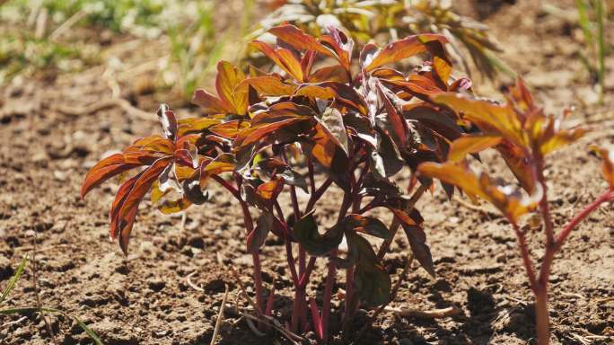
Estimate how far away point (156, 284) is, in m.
2.479
